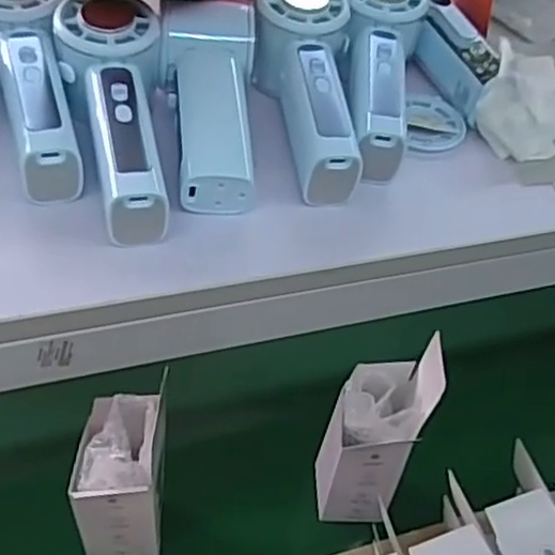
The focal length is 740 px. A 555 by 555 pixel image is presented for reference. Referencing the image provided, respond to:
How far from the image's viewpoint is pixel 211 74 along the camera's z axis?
44.2cm

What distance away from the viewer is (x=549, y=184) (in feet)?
1.54

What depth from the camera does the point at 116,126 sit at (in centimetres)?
38.4

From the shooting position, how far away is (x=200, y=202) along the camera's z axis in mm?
405

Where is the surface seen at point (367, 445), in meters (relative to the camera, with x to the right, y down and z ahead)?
(0.083, 0.156, 0.678)

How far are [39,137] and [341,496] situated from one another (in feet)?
1.68

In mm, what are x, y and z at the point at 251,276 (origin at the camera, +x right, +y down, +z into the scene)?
(-14, 0, 404)

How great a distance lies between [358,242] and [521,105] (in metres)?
0.14

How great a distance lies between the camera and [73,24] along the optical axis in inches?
16.29

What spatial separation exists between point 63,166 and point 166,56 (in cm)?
10.7

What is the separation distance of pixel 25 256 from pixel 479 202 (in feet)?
0.89

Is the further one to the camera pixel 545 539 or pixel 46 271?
pixel 545 539

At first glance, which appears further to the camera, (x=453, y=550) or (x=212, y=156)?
(x=453, y=550)

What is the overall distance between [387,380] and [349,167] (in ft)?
1.07

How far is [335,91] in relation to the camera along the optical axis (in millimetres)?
431

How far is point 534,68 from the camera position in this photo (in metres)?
0.50

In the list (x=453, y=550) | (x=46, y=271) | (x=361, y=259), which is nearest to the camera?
(x=46, y=271)

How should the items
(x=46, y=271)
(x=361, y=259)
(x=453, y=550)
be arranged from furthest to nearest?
1. (x=453, y=550)
2. (x=361, y=259)
3. (x=46, y=271)

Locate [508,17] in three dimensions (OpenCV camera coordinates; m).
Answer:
(0.167, -0.187, 0.546)

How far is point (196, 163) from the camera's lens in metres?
0.40

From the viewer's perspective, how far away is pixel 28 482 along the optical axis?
0.83 metres

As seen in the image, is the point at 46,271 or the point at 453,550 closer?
the point at 46,271

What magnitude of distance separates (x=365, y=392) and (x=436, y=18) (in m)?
0.34
